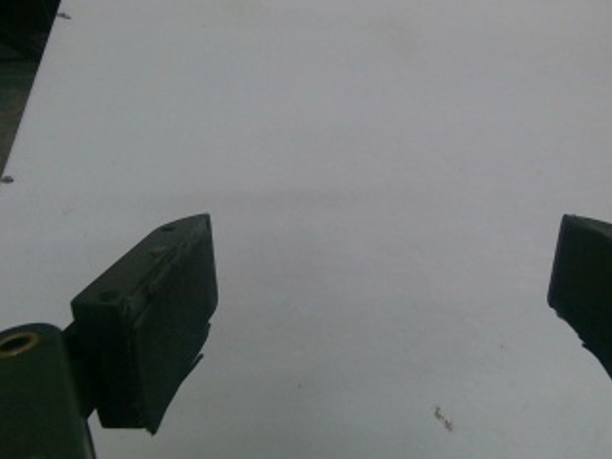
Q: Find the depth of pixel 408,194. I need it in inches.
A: 7.5
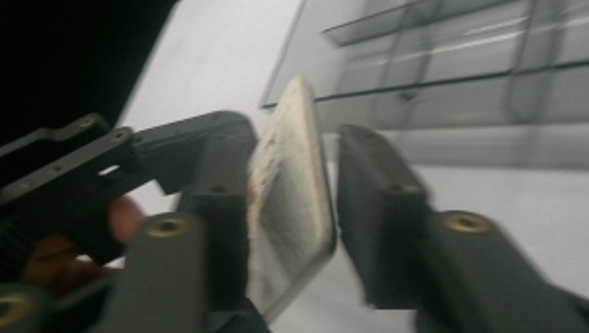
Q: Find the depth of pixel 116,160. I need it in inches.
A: 5.2
